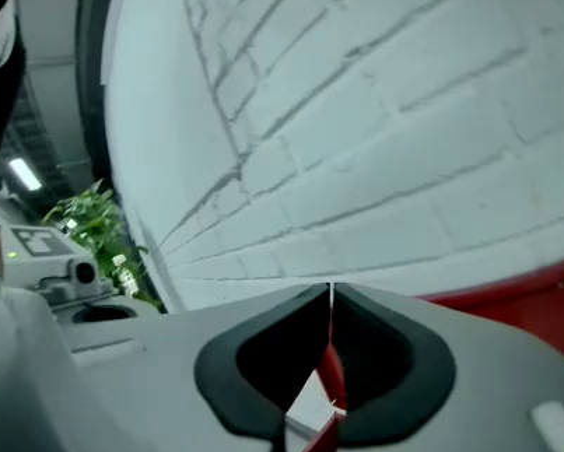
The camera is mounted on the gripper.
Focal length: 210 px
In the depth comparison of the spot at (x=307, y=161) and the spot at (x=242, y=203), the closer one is the spot at (x=307, y=161).
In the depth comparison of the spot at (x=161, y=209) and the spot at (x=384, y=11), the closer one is the spot at (x=384, y=11).
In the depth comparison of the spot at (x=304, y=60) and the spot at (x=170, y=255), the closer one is the spot at (x=304, y=60).
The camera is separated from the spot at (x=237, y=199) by 35.9 cm.
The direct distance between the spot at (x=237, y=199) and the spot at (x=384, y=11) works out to 32.3 cm.
